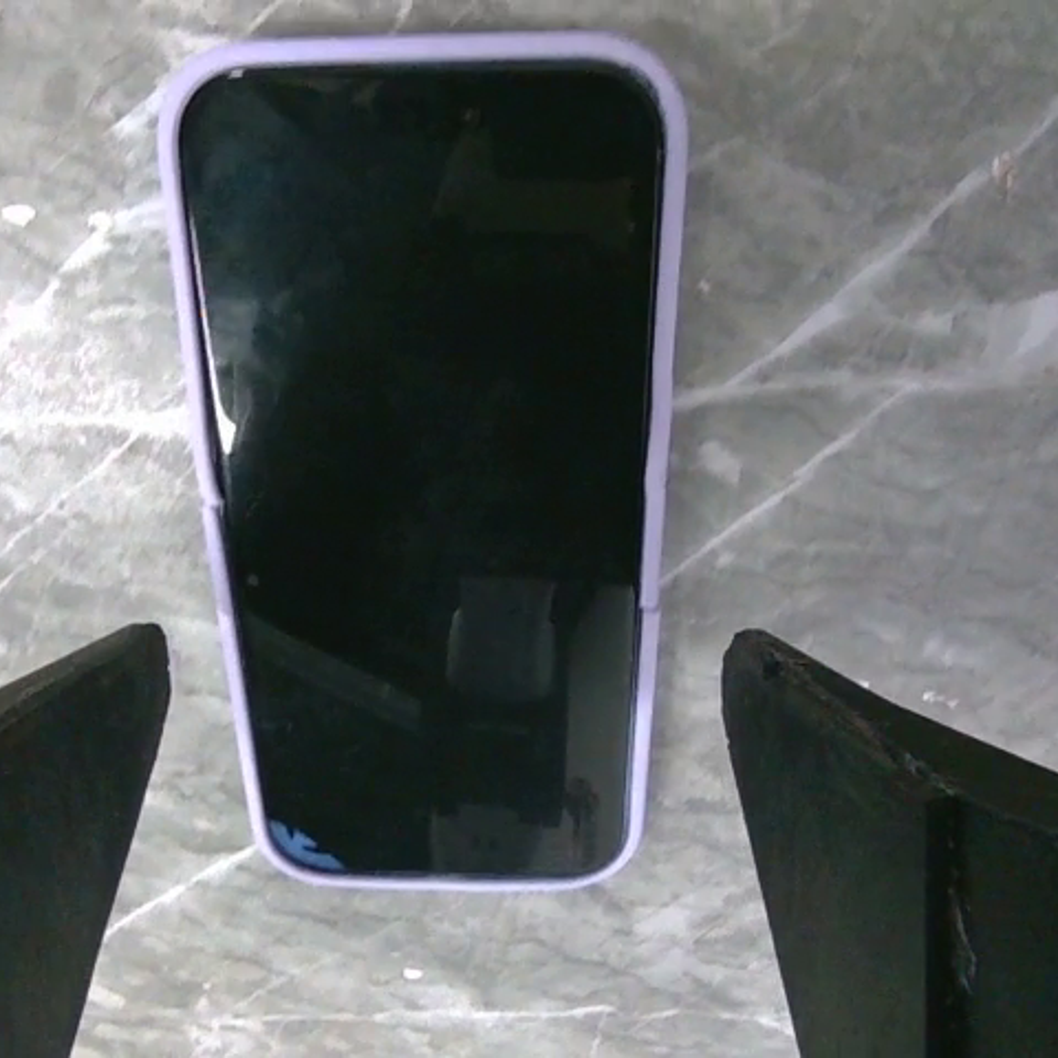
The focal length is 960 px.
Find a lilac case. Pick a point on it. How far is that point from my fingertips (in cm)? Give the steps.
Where the fingertips would meet: pixel (443, 645), depth ≈ 14.9 cm
Lilac case: pixel (428, 441), depth ≈ 15.4 cm
Ahead = object depth - fingertip depth = 15.4 - 14.9 = 0.5 cm
Right of the fingertips ≈ -0.3 cm
Down from the fingertips ≈ -3.2 cm
Total distance = √(ahead² + right² + down²) = √(0.5² + (-0.3)² + (-3.2)²) = 3.3 cm
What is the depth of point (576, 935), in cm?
21.1
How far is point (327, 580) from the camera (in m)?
0.165
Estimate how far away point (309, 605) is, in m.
0.167
